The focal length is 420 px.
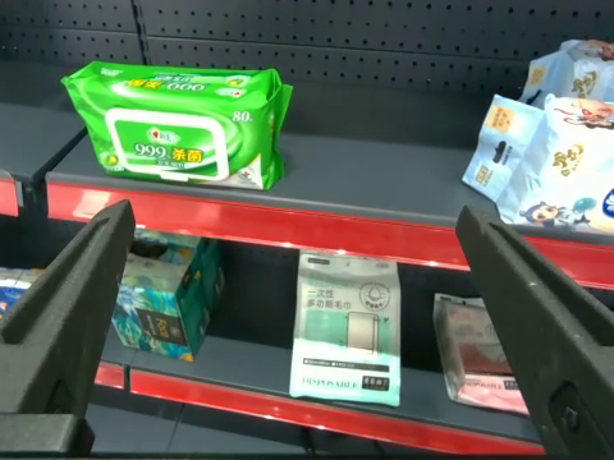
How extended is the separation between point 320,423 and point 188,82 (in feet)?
1.849

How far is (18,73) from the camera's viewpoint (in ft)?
2.045

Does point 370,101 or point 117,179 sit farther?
point 370,101

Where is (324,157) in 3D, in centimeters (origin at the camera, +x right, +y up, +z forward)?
(1.8, 8.2, 48.3)

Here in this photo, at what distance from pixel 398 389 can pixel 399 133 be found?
39.7 centimetres

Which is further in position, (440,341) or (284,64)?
(440,341)

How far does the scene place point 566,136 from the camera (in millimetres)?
349

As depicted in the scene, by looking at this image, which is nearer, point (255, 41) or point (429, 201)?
point (429, 201)

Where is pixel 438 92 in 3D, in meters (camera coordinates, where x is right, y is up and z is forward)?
(0.185, 0.197, 0.626)

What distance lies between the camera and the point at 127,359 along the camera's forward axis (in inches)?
27.88

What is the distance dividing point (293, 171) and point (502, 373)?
1.656 feet

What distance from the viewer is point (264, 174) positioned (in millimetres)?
419

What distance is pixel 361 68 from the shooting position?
0.619 meters

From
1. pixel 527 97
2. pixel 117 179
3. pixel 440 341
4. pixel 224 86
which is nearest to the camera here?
pixel 224 86

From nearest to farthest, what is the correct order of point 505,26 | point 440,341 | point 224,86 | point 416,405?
point 224,86 < point 505,26 < point 416,405 < point 440,341

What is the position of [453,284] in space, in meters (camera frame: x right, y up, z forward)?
(0.284, -0.107, 0.858)

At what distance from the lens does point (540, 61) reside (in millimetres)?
474

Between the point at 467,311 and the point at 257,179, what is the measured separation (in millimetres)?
550

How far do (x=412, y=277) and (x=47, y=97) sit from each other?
2.334 ft

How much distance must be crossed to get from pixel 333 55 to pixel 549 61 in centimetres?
26.8

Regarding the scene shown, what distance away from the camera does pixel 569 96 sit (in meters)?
0.471

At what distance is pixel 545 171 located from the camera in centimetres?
36.7

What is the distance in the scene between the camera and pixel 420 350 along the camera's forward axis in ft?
2.549
